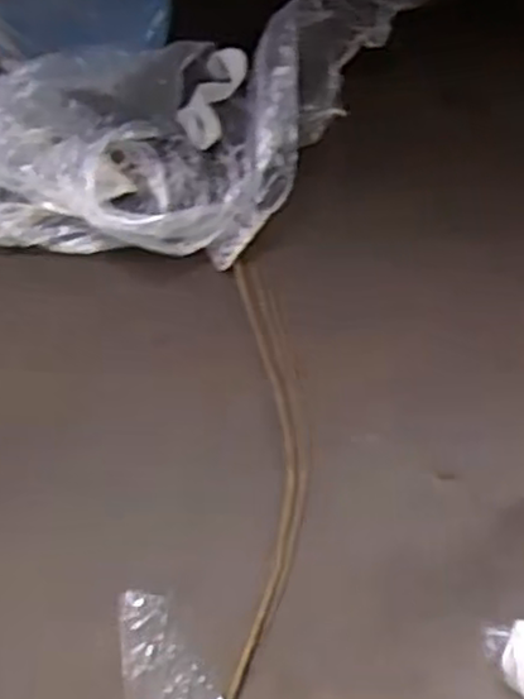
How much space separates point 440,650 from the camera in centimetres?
105.0

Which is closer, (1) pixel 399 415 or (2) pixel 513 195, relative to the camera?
(1) pixel 399 415

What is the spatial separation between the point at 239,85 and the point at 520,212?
454 mm

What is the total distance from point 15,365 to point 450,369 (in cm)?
58.5

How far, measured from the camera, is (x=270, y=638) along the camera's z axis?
3.440 feet

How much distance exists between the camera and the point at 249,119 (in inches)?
49.39

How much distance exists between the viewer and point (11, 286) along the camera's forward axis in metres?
1.246

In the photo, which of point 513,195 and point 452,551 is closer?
point 452,551

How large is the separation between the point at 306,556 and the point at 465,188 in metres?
0.598

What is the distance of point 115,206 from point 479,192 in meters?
0.532

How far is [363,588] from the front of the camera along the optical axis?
42.00 inches

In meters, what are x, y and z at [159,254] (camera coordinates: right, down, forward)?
(-0.138, -0.129, 1.220)

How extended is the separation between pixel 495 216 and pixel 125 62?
57.4 cm

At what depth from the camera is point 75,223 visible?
121.0cm

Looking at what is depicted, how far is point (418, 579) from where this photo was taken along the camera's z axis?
1.069m

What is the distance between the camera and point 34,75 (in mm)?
1243

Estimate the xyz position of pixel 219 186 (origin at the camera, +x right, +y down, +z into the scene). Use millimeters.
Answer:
(-59, -227, 1247)

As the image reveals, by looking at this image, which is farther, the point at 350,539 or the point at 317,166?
the point at 317,166

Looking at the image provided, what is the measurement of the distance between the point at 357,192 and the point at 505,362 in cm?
32.1

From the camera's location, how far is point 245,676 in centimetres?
103.3

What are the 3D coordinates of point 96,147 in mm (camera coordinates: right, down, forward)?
(-226, -278, 1235)

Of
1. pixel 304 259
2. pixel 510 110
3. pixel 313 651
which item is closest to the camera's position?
pixel 313 651

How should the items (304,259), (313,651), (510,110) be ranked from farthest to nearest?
(510,110), (304,259), (313,651)
